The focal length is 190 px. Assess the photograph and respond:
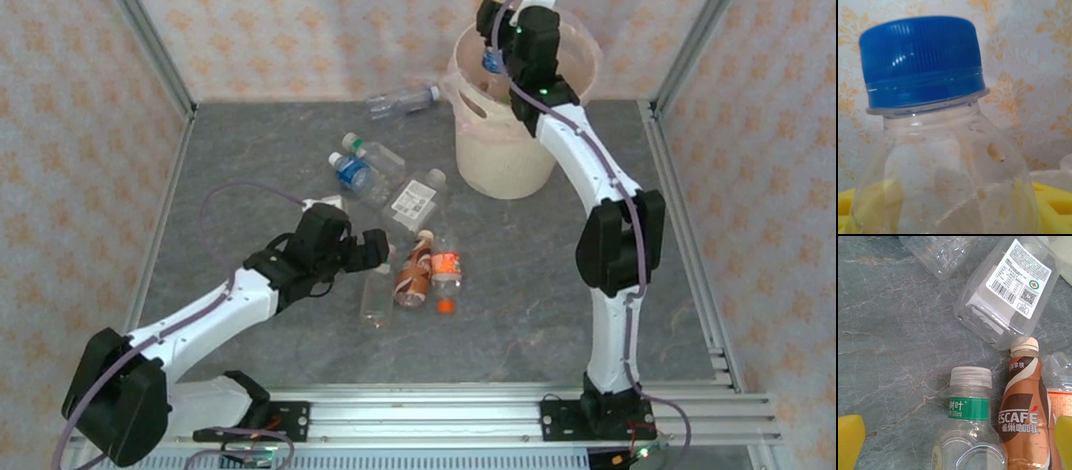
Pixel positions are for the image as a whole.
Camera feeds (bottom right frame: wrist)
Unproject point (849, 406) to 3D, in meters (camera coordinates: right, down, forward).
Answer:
(-0.096, 0.049, 0.174)

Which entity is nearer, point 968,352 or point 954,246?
point 954,246

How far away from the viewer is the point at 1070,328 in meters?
0.298

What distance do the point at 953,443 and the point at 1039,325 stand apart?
0.689 ft

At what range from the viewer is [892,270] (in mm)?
218

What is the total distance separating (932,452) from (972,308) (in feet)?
0.491

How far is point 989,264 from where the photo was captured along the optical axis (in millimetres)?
202

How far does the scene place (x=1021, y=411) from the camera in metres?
0.181

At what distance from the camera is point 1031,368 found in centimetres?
20.8

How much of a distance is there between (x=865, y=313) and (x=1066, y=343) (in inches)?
10.93

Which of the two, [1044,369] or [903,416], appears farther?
[1044,369]

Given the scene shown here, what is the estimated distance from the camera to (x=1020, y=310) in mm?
201

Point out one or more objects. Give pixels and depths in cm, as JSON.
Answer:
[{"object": "white label", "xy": [1007, 289], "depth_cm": 20.3}, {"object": "green label", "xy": [969, 409], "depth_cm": 16.4}]

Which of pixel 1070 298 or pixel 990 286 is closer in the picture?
pixel 990 286

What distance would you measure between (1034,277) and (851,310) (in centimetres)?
20.4

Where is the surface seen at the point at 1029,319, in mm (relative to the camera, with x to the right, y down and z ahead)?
(79, -35, 201)

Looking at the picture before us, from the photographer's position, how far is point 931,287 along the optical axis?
0.230m

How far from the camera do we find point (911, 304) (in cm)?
21.7
